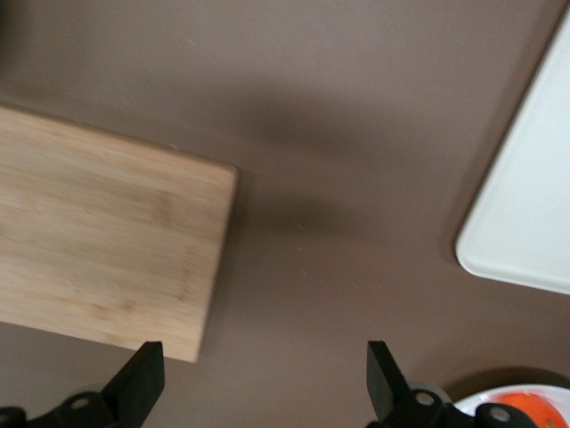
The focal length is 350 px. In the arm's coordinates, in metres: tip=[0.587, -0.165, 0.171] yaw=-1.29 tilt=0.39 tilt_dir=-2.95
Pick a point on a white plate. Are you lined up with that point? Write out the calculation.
White plate: pixel (550, 394)
Spot straight below the gripper: (282, 197)
Offset right in the picture ≈ 0.300 m
Offset up in the picture ≈ -0.230 m
Picture right, in the arm's axes = (cos(yaw), sin(yaw)) = (cos(-1.29), sin(-1.29)) = (0.277, -0.961)
Picture up, in the arm's axes = (-sin(yaw), cos(yaw)) = (0.961, 0.277)
Move = offset right * picture right + offset up * picture up = 0.300 * (0.277, -0.961) + (-0.230) * (0.961, 0.277) = (-0.138, -0.352) m
New position = tip + move = (0.587, -0.165) + (-0.138, -0.352) = (0.449, -0.517) m
Length of the move = sqrt((-0.138)^2 + (-0.352)^2) = 0.378 m
Lined up (within 0.02 m)? 0.378 >= 0.02, so no
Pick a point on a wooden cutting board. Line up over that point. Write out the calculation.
Wooden cutting board: pixel (113, 222)
Spot straight below the gripper: (282, 197)
Offset right in the picture ≈ -0.158 m
Offset up in the picture ≈ -0.017 m
Picture right, in the arm's axes = (cos(yaw), sin(yaw)) = (cos(-1.29), sin(-1.29)) = (0.277, -0.961)
Picture up, in the arm's axes = (-sin(yaw), cos(yaw)) = (0.961, 0.277)
Move = offset right * picture right + offset up * picture up = -0.158 * (0.277, -0.961) + (-0.017) * (0.961, 0.277) = (-0.060, 0.147) m
New position = tip + move = (0.587, -0.165) + (-0.060, 0.147) = (0.527, -0.018) m
Length of the move = sqrt((-0.060)^2 + 0.147^2) = 0.159 m
Lined up before moving (within 0.02 m)? 0.159 >= 0.02, so no
